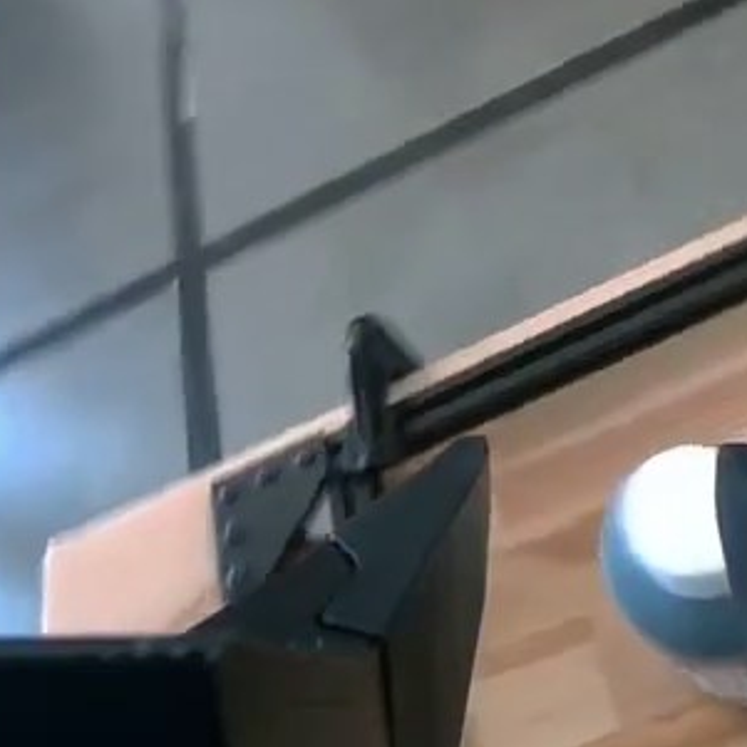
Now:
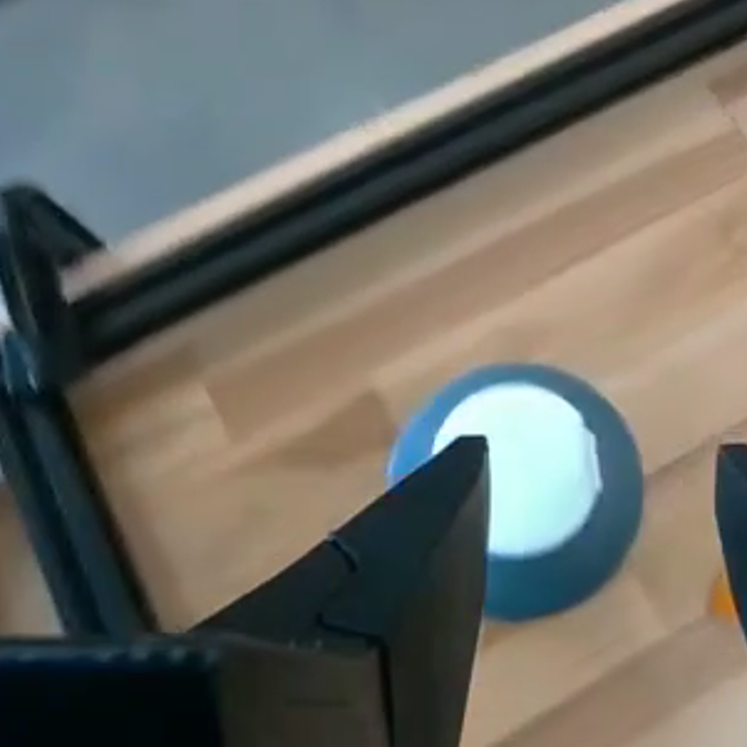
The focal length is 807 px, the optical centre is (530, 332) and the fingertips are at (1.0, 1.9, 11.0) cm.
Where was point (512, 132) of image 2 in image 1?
out of view
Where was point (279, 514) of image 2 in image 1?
[529, 598]
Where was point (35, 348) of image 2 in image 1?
[367, 440]
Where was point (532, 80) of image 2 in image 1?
out of view
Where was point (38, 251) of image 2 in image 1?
[377, 367]
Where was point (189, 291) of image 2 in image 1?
[478, 404]
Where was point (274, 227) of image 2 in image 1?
[548, 353]
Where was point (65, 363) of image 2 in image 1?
[385, 453]
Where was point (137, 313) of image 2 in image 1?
[439, 419]
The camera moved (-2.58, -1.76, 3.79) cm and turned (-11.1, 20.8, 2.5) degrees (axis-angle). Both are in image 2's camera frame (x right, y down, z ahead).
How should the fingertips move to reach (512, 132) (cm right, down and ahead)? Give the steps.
Match in image 1: out of view, so can't triangulate
Depth by eye ≈ 31.2 cm
Right of the camera = (x - centre x) × depth / focal length = (512 - 530) × 31.2 / 807 = -0.7 cm
Down from the camera = (y - centre y) × depth / focal length = (132 - 332) × 31.2 / 807 = -7.7 cm
Offset = (right, down, depth) - fingertips = (-0.7, -7.7, 31.2) - (1.0, 1.9, 11.0) = (-1.7, -9.6, 20.2) cm
Is that point where the fingertips would close? no
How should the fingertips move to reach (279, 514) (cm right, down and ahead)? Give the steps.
Match in image 1: (529, 598)
Lens distortion: small
Without the rotation = (529, 598) rotated by (11.1, -20.8, -2.5) degrees = (237, 450)
Disparity in y = 450 - 514 = -64 px
Pixels from centre = 450 - 332 = 118 px
Depth = (focal length × move down - pixels from centre × move ahead) / disparity = (807 × (-1.76) - 118 × 3.79) / (-64) = (-1420.32 - 447.22) / (-64) = -1867.54 / (-64) = 29.2 cm
Right of the camera = (x - centre x) × depth / focal length = (279 - 530) × 29.2 / 807 = -9.1 cm
Down from the camera = (y - centre y) × depth / focal length = (514 - 332) × 29.2 / 807 = 6.6 cm
Offset = (right, down, depth) - fingertips = (-9.1, 6.6, 29.2) - (1.0, 1.9, 11.0) = (-10.1, 4.7, 18.2) cm
Is that point where the fingertips would close? no
